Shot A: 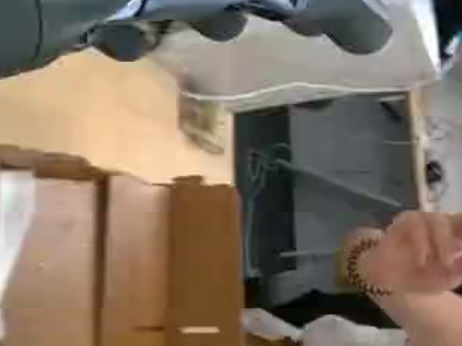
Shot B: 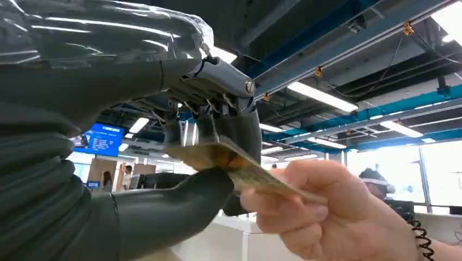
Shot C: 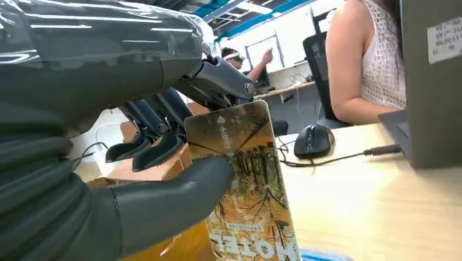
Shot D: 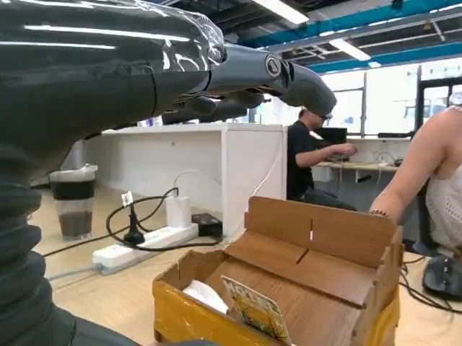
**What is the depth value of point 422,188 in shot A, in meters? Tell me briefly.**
Point 422,188 in shot A sits about 2.06 meters away.

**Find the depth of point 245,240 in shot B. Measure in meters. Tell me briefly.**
Somewhere near 0.34 meters.

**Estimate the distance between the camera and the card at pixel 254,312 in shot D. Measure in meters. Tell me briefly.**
Roughly 0.23 meters from the viewpoint.

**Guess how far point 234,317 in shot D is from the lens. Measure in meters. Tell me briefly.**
Roughly 0.26 meters.

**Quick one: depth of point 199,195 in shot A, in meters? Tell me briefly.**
Looks like 0.44 meters.

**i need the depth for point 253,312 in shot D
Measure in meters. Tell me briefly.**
It's 0.23 meters away.

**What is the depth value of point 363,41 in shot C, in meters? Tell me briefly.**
Roughly 0.46 meters.

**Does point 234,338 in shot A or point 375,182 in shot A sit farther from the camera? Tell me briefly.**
Point 375,182 in shot A lies farther out.

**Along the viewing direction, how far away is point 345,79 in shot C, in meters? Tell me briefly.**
It's about 0.48 meters away.

